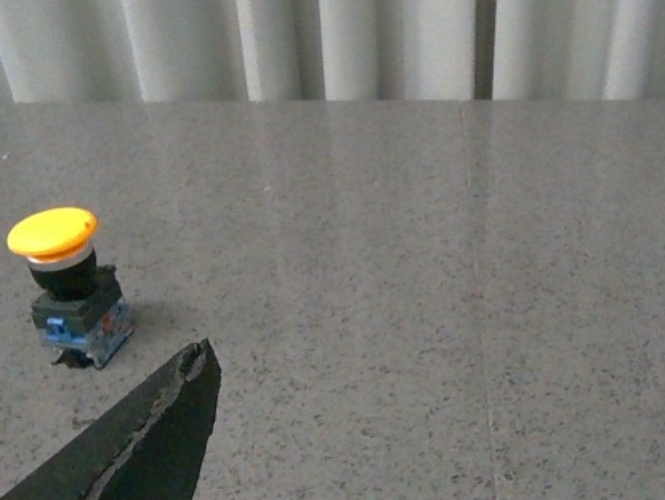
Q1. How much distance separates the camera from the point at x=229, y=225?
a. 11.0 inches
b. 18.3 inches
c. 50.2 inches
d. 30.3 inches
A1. b.

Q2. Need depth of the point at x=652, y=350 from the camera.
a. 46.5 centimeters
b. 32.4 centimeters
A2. b.

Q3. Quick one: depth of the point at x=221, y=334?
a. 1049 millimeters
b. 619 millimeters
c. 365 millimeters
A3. c.

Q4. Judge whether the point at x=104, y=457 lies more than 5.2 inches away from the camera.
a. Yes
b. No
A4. b.

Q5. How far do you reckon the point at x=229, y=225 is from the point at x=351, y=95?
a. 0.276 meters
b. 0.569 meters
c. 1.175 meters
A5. a.

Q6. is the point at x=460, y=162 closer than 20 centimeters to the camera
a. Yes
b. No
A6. b.

